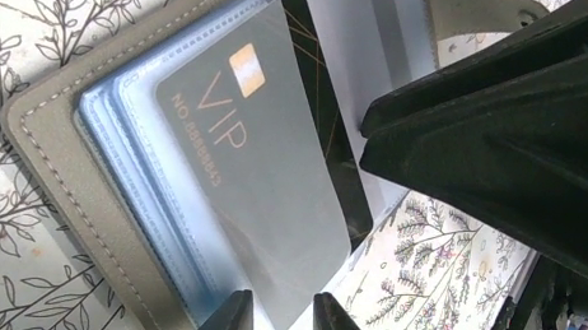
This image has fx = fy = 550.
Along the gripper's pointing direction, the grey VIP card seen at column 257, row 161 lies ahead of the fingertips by 1 inch.
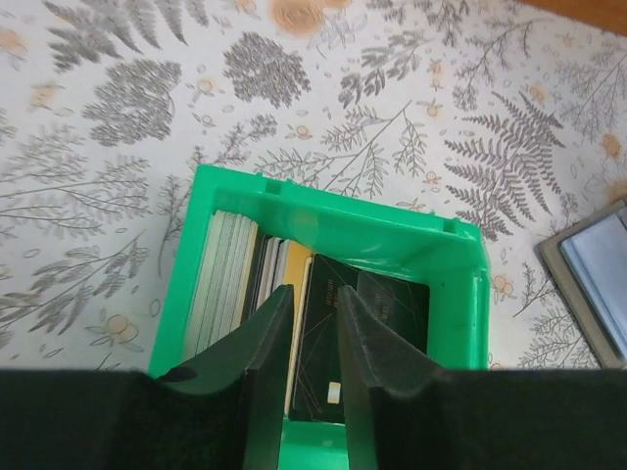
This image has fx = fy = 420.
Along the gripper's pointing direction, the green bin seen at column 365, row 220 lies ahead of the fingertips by 2 inches.
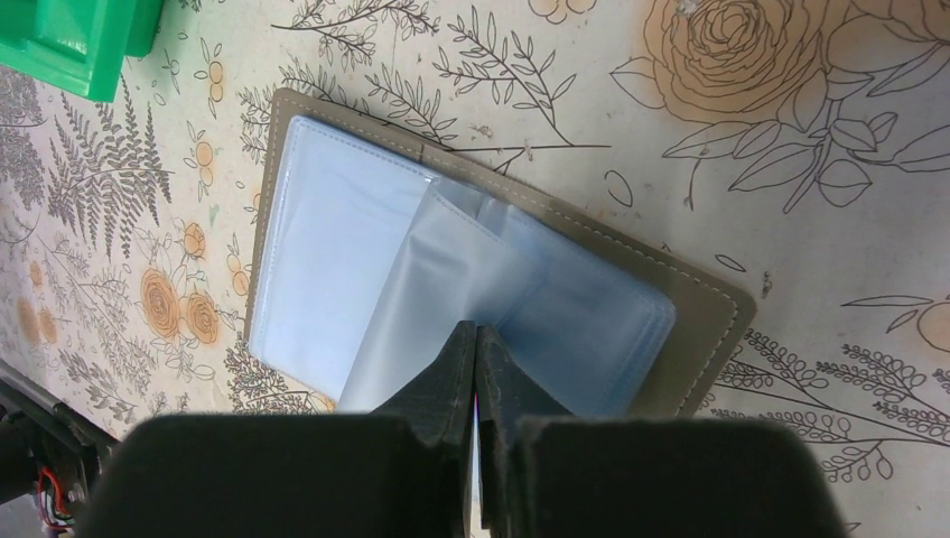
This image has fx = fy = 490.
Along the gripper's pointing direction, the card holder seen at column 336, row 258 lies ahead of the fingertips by 1 inch.
